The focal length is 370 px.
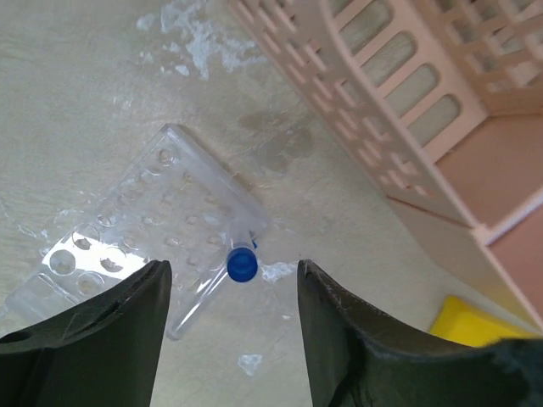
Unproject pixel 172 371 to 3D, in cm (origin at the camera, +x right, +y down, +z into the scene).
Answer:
(-6.8, 11.5, 24.4)

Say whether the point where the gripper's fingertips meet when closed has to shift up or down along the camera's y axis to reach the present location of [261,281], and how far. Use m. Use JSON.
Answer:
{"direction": "down", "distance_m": 0.025}

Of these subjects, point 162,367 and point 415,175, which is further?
point 162,367

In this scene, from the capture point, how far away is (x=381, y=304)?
254 mm

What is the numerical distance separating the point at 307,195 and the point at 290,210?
0.014m

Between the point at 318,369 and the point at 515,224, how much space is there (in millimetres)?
197

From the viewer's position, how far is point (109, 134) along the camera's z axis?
0.689 ft

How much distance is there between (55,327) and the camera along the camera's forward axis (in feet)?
0.248

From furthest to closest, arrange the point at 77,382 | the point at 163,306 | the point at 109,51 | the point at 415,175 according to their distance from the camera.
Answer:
the point at 109,51 → the point at 415,175 → the point at 163,306 → the point at 77,382

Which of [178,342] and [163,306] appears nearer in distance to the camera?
[163,306]

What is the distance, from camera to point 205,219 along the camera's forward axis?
22.7 centimetres

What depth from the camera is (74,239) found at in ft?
0.718

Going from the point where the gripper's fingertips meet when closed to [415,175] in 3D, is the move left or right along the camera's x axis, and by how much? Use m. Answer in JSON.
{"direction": "right", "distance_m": 0.079}

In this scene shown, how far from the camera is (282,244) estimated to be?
237mm

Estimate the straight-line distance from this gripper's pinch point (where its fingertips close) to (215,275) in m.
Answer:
0.092

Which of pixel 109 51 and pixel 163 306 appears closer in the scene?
pixel 163 306

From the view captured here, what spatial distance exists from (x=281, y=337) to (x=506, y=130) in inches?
7.39

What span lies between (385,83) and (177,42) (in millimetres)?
124

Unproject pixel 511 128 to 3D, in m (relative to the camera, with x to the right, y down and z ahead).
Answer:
(0.133, -0.042, 0.209)

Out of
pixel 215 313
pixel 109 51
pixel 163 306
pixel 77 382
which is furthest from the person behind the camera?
pixel 215 313

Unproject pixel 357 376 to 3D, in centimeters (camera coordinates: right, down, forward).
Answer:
(1.6, 3.2, 6.8)

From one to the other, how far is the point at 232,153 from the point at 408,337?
6.59 inches

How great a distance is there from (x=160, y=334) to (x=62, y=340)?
0.065m

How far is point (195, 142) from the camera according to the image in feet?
0.712

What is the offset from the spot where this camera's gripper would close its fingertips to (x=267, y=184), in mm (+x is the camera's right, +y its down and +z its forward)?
(13, -38, 80)

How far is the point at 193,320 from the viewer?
0.784 ft

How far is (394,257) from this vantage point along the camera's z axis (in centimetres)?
24.8
